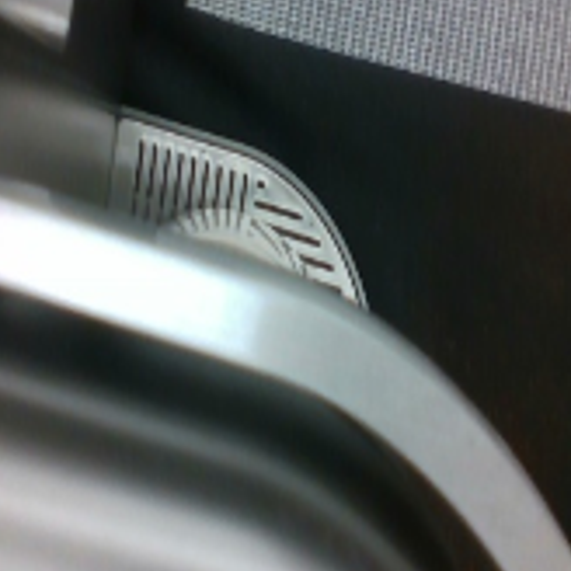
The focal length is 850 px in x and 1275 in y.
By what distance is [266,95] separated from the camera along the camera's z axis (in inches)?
15.22

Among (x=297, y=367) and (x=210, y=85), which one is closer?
(x=297, y=367)

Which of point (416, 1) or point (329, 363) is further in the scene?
point (416, 1)

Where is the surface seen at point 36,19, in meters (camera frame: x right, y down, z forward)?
(-0.073, -0.052, 0.248)

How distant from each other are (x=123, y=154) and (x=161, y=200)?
0.02m

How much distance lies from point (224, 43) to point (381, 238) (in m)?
0.09

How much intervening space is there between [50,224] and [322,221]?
0.27 m

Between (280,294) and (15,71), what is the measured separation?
13.0cm

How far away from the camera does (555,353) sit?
40.1 cm

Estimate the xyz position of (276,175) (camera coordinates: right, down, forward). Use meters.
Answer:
(-0.004, -0.032, 0.367)

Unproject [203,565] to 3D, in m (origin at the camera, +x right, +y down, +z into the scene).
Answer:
(-0.009, 0.020, 0.093)

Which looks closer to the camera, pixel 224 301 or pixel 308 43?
pixel 224 301

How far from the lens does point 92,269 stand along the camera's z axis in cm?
10.5

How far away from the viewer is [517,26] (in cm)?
39.2

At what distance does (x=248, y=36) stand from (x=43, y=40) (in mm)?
153

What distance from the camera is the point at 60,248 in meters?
0.10

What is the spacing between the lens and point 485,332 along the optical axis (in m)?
0.40

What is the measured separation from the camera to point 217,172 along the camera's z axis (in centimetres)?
36.6

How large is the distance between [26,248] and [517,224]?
12.70 inches

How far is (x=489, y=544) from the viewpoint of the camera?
3.94 inches

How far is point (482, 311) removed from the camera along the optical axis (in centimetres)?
39.8
